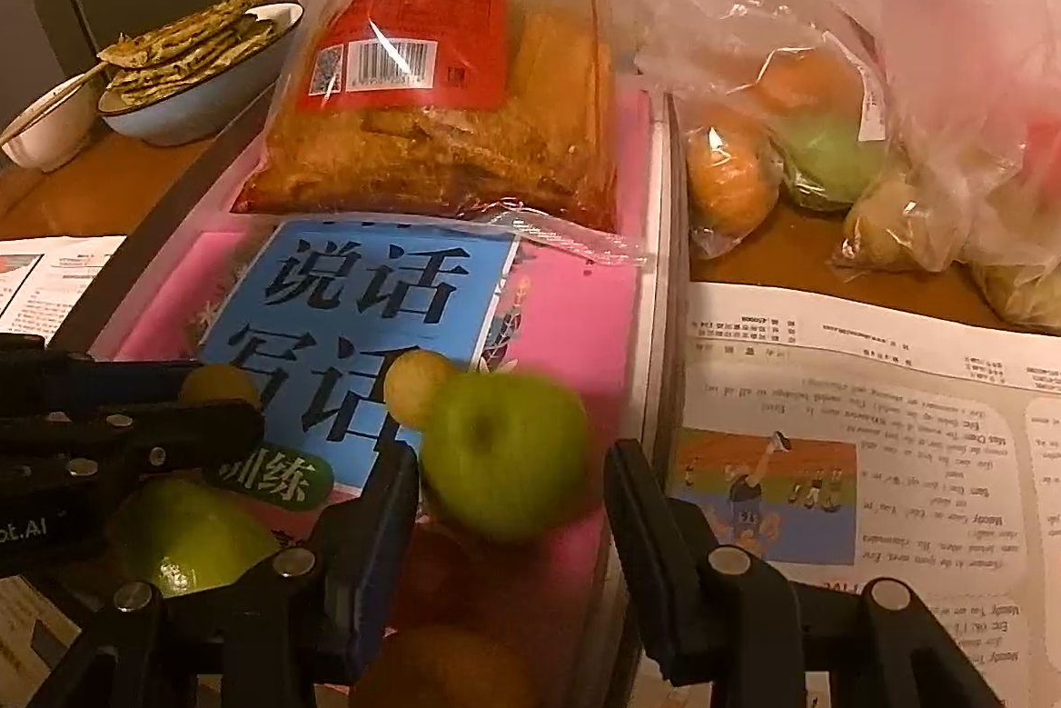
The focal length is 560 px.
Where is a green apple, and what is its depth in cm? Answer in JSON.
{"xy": [508, 457], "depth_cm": 12.3}
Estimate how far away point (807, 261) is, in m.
0.205
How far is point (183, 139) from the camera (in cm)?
33.9
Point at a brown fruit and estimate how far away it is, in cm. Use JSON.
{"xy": [444, 703], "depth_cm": 8.1}
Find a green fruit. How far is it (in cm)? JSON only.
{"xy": [194, 539], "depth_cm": 10.4}
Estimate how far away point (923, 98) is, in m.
0.152
